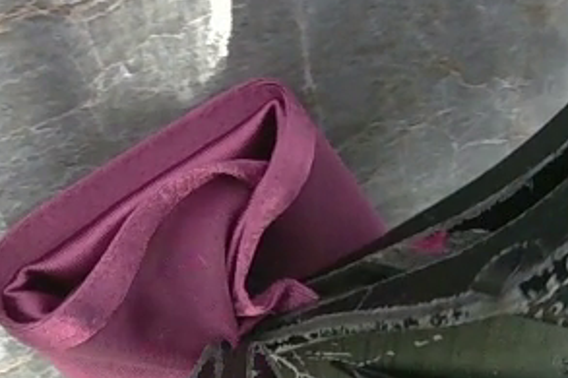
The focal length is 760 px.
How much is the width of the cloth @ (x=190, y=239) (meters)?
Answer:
0.044 m
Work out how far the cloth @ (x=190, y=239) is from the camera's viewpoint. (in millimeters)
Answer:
145 mm
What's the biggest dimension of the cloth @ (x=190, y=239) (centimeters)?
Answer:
6.9 cm
